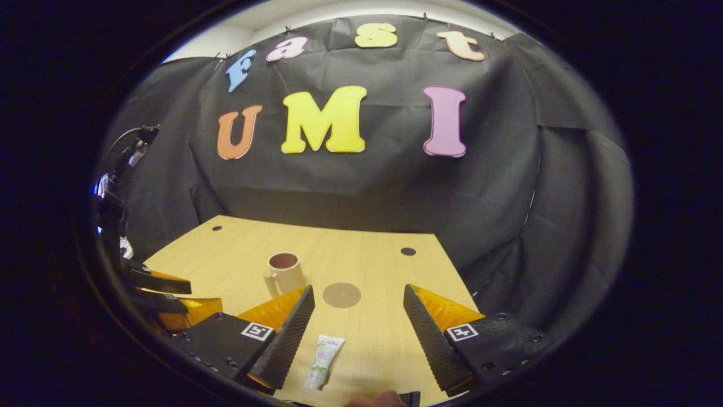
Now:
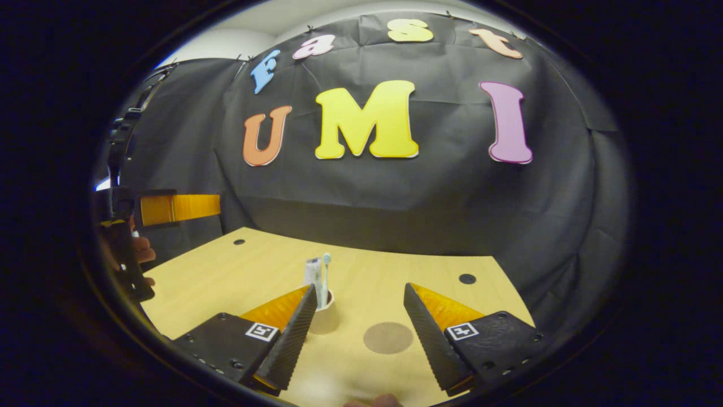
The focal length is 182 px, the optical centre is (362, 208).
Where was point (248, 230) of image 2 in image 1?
[224, 217]
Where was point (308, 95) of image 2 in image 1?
[277, 96]
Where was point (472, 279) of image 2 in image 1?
[412, 252]
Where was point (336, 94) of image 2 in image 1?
[301, 97]
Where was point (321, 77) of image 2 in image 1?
[288, 80]
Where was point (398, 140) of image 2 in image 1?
[348, 138]
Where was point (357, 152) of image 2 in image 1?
[315, 148]
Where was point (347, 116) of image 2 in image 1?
[308, 117]
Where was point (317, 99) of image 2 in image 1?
[284, 102]
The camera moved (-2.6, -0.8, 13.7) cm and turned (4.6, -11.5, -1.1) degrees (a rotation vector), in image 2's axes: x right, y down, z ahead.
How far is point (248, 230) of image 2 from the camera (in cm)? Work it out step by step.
Match in image 1: (224, 217)
Lens distortion: too large to triangulate
Depth ≈ 74.1 cm
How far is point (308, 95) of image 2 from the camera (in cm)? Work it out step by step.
Match in image 1: (277, 96)
Lens distortion: too large to triangulate
Depth ≈ 57.4 cm
